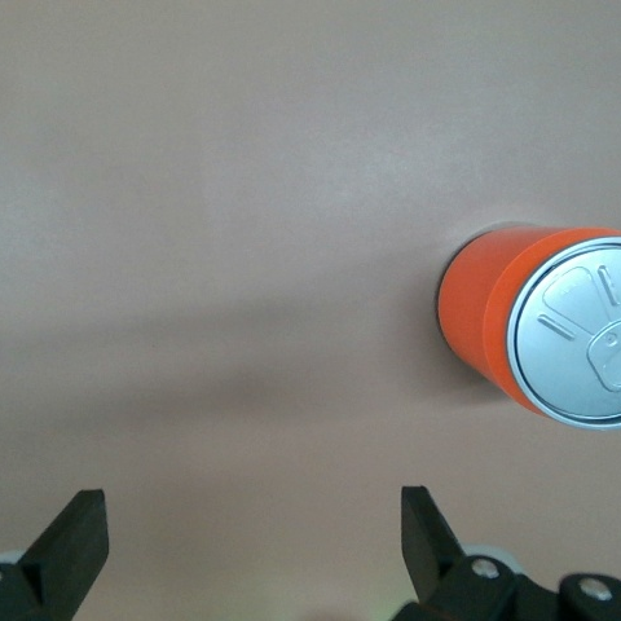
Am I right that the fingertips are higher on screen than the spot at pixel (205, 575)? yes
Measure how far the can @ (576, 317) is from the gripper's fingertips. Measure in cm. 36.1
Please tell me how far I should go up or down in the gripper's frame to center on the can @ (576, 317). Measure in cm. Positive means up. 2.6
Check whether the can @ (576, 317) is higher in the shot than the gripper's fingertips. yes
